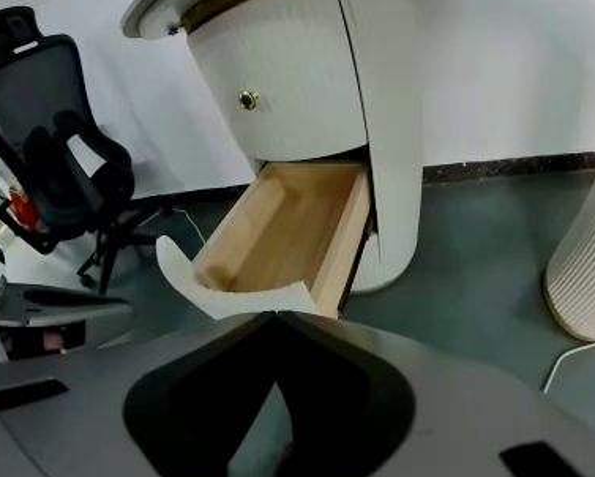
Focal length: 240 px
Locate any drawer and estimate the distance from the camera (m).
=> (x=289, y=225), 0.493 metres
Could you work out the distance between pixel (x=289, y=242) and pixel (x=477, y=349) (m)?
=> approx. 0.502 metres
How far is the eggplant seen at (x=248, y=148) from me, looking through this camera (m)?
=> This photo doesn't show any eggplant.
